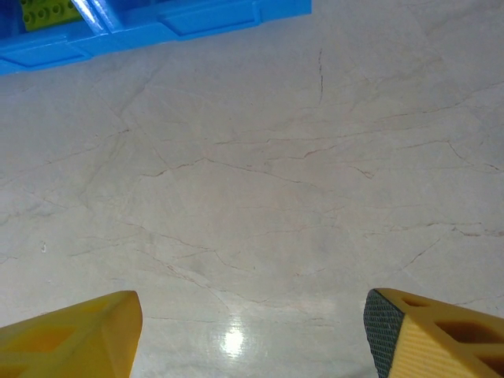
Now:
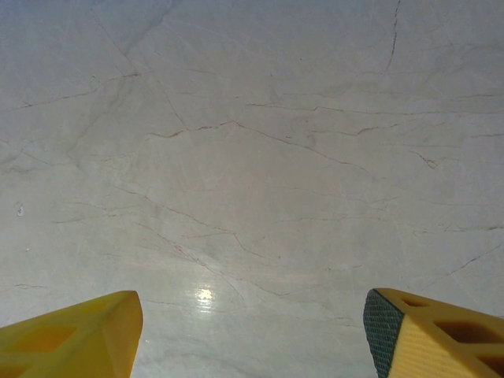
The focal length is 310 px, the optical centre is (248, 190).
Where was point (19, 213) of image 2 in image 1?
[42, 250]
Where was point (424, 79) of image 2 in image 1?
[350, 108]
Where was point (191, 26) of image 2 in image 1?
[166, 89]
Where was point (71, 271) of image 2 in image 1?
[85, 296]
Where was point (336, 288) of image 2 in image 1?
[306, 291]
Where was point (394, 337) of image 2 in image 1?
on the gripper
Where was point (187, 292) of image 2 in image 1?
[180, 307]
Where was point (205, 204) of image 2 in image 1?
[189, 228]
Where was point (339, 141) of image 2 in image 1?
[290, 164]
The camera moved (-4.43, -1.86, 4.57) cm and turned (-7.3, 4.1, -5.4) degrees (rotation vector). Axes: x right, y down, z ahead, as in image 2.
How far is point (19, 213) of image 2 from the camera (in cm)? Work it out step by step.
In image 1: (42, 250)
Lens distortion: small
Without the rotation = (42, 250) rotated by (7.3, -4.1, 5.4) degrees = (8, 191)
Parallax in y = 191 − 213 = -22 px
Pixels from centre = 191 − 190 = 1 px
Depth = (focal length × move down − pixels from centre × move ahead) / parallax = (310 × (-1.86) − 1 × 4.57) / (-22) = (-576.6 − 4.57) / (-22) = -581.17 / (-22) = 26.4 cm
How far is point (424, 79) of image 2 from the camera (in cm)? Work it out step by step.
In image 1: (350, 108)
Lens distortion: small
Without the rotation = (350, 108) rotated by (7.3, -4.1, 5.4) degrees = (339, 76)
Parallax in x = 339 − 424 = -85 px
Pixels from centre = 339 − 248 = 91 px
Depth = (focal length × move right − pixels from centre × move ahead) / parallax = (310 × (-4.43) − 91 × 4.57) / (-85) = (-1373.3 − 415.87) / (-85) = -1789.17 / (-85) = 21.0 cm
